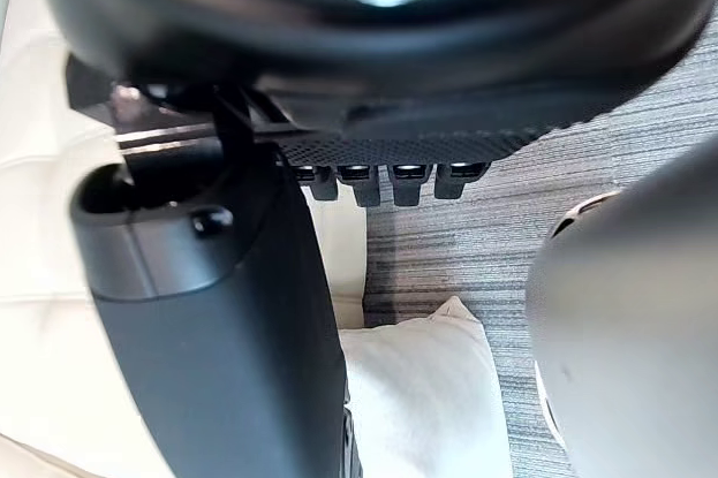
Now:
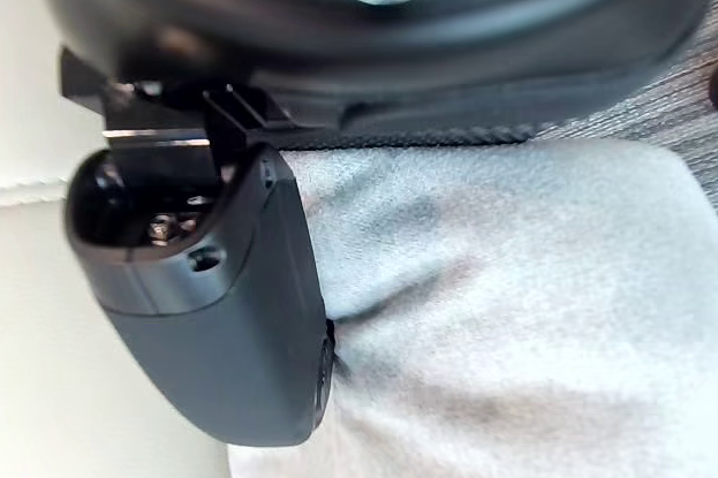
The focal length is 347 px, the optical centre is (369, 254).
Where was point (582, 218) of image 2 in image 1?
[416, 370]
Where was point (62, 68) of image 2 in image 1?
on the gripper
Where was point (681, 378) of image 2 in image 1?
[421, 413]
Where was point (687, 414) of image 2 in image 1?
[420, 421]
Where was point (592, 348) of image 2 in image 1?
[407, 403]
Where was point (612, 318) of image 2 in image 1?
[413, 397]
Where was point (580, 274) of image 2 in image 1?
[413, 384]
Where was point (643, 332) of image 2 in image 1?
[418, 402]
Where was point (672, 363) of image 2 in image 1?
[421, 410]
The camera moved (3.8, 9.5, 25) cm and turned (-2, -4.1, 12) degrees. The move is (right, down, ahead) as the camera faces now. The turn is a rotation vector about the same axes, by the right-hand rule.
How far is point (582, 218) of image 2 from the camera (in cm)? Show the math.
Match in image 1: (416, 370)
Lens distortion: small
Corrected for the turn = (416, 370) rotated by (2, 4.1, -12) degrees = (463, 343)
Disparity in y = 343 - 218 = 125 px
Pixels from centre = 343 - 254 = 89 px
Depth = (focal length × move down - pixels from centre × move ahead) / disparity = (347 × 9.5 - 89 × 25) / 125 = (3296.5 - 2225) / 125 = 1071.5 / 125 = 8.6 cm
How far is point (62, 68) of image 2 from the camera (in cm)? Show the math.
Match in image 1: it moves with the camera, so can't triangulate
Estimated depth ≈ 4.2 cm
